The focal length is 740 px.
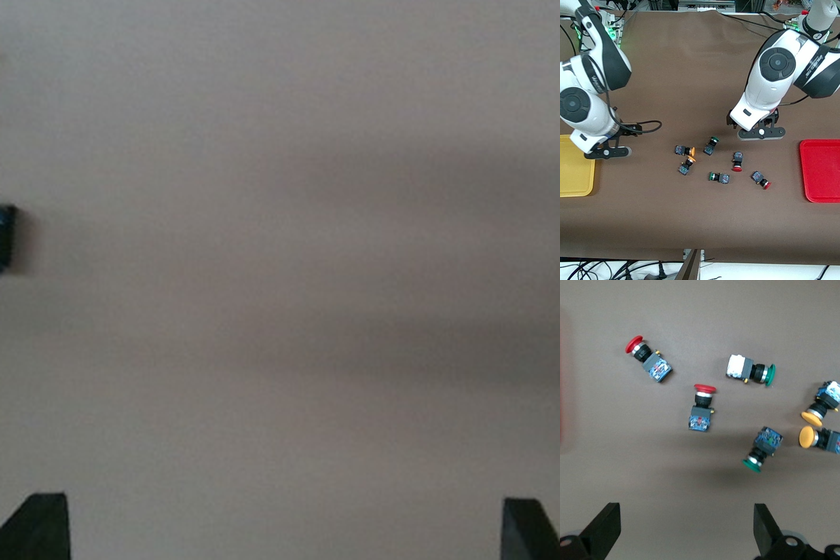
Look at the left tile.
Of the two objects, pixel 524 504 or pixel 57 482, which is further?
pixel 57 482

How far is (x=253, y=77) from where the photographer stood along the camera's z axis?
0.348m

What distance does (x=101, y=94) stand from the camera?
1.167 ft

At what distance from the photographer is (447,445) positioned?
0.405 meters

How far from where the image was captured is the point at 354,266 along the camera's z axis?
1.232 feet

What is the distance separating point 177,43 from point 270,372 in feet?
0.573

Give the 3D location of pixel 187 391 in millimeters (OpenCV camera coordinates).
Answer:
(-49, 60, 404)

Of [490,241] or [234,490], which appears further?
[234,490]

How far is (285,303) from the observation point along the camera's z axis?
0.384 m

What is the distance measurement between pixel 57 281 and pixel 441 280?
0.197 meters

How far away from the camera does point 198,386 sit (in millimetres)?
403

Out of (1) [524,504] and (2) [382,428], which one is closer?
(1) [524,504]

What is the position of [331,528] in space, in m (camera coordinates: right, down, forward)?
(0.030, 0.143, 0.427)

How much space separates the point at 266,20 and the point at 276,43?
11mm

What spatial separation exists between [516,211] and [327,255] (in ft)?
0.323

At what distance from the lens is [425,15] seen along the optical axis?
33.4cm

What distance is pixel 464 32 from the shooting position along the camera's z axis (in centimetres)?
33.5

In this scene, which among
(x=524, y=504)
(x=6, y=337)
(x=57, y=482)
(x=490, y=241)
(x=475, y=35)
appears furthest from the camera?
(x=57, y=482)

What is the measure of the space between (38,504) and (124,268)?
243mm

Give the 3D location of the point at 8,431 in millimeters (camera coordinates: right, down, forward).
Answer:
(-148, 83, 418)

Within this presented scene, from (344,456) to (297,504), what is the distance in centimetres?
4.1

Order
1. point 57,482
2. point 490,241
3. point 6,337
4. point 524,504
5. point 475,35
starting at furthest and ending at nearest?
point 57,482
point 6,337
point 490,241
point 475,35
point 524,504

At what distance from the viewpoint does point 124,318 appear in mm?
392
